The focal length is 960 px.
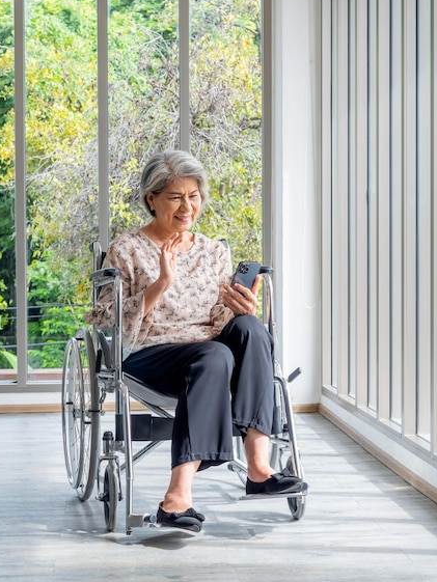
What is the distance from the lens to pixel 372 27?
3.92 meters

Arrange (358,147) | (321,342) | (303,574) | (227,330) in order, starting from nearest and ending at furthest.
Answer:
(303,574), (227,330), (358,147), (321,342)

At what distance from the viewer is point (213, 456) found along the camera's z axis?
104 inches

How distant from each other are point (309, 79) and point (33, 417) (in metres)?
2.18

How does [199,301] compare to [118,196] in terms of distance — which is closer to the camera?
[199,301]

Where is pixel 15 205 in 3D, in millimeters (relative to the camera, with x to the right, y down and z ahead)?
(-1042, -436, 4910)

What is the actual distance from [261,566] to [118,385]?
658 millimetres

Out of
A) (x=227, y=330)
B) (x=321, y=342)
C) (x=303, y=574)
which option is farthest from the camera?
(x=321, y=342)

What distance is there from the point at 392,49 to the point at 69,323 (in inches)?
88.9

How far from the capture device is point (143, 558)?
2.48 meters

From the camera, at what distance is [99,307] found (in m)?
2.93

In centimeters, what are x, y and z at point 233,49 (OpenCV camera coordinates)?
(8, -125, 497)

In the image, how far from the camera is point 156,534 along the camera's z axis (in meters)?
2.71

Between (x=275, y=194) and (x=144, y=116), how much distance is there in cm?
79

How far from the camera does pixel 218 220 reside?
4974 millimetres

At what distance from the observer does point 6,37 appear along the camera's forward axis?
16.0 feet

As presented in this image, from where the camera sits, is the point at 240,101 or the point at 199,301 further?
the point at 240,101

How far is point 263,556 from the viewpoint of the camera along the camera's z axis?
2487 mm

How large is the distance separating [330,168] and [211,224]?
71cm

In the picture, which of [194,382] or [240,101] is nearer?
[194,382]

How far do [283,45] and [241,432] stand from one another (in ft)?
8.47

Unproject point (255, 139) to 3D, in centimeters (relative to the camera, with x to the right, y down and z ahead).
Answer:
(20, -79, 501)

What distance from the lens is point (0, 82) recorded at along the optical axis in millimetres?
4888
